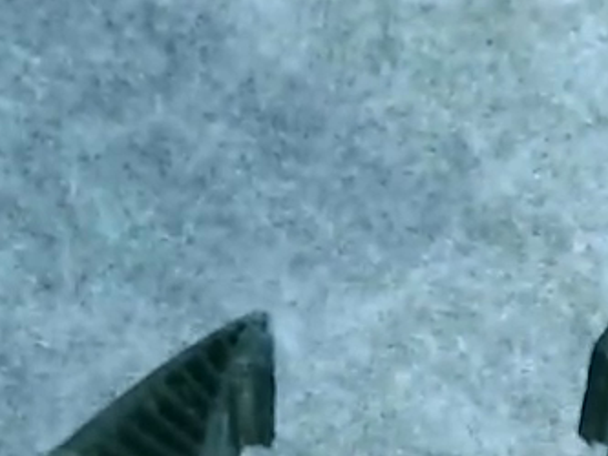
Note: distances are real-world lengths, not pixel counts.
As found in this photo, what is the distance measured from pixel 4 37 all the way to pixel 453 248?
0.087 metres

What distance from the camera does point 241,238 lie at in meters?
0.147

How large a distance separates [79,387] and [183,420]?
4.9 cm

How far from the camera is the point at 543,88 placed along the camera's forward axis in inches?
5.80

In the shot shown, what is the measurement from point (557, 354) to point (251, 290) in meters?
0.057

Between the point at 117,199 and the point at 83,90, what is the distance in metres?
0.020

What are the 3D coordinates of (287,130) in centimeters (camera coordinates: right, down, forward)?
(-0.3, -1.7, 14.6)

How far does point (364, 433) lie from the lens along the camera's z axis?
14.9 centimetres

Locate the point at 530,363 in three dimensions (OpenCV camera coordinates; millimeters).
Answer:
(41, 25, 149)

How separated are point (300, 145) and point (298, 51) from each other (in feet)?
0.055

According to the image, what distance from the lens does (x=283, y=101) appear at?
14.6cm

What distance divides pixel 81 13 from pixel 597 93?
0.094 meters

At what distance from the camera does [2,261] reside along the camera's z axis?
0.481 feet

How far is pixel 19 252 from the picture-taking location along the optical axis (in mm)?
147

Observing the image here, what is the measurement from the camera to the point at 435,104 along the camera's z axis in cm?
14.7

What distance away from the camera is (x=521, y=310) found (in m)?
0.149

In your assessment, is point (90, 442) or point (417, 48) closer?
point (90, 442)

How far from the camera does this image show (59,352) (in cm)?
14.7

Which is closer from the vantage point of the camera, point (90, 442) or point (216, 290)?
point (90, 442)

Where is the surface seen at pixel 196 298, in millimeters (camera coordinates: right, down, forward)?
(-19, 12, 148)

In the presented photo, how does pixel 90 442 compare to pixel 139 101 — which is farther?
pixel 139 101
